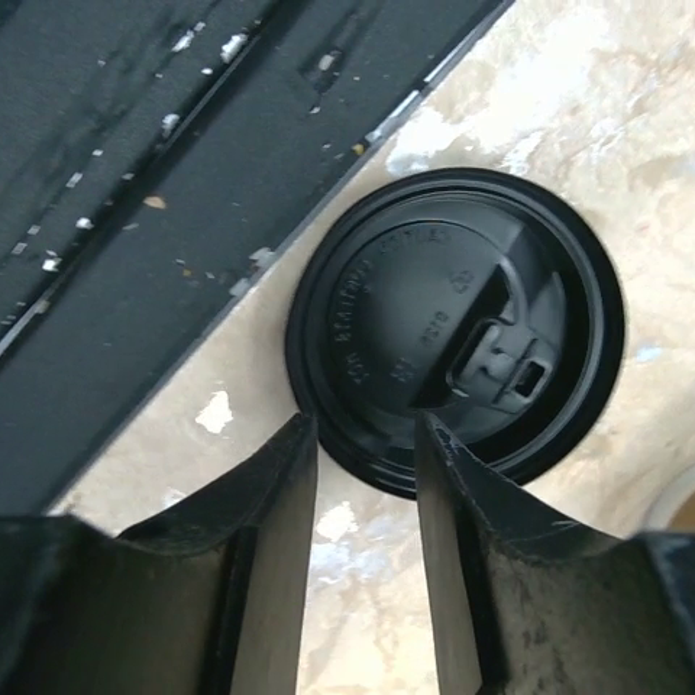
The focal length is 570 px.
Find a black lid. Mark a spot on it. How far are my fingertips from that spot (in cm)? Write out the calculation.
Where the fingertips would meet: pixel (365, 425), depth ~ 14.9 cm
Black lid: pixel (461, 297), depth ~ 16.2 cm
Ahead = object depth - fingertip depth = 16.2 - 14.9 = 1.3 cm
Right of the fingertips ~ 2.7 cm
Down from the fingertips ~ -3.5 cm
Distance = sqrt(ahead**2 + right**2 + down**2) = sqrt(1.3**2 + 2.7**2 + (-3.5)**2) = 4.6 cm
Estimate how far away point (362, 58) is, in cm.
15.8
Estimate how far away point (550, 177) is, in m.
0.16
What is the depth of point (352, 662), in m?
0.21
